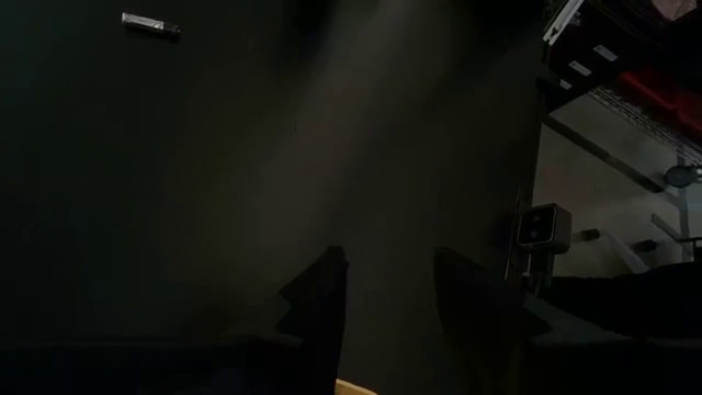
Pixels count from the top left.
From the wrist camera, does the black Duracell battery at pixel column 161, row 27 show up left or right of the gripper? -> left
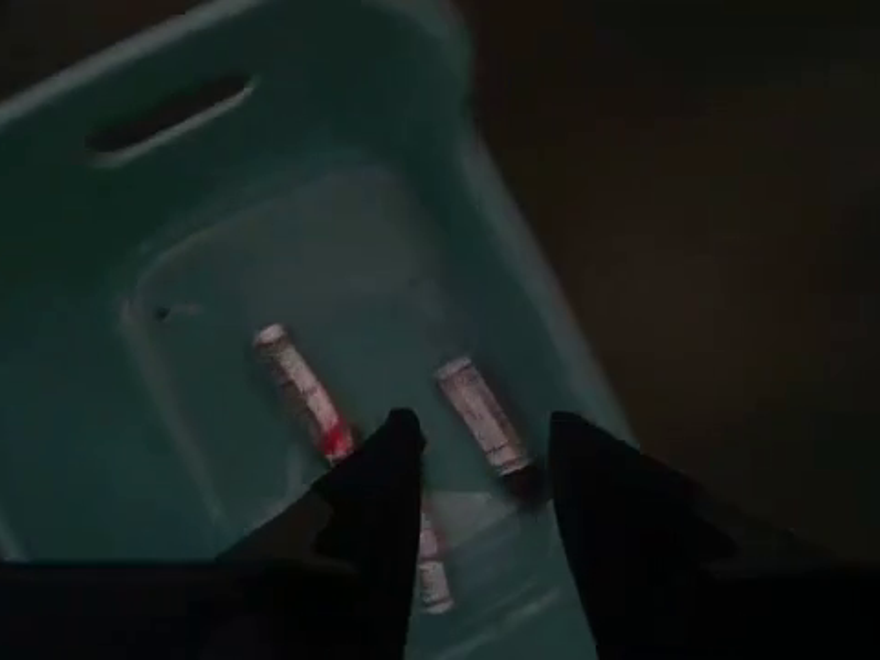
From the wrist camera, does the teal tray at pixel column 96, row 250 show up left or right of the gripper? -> left
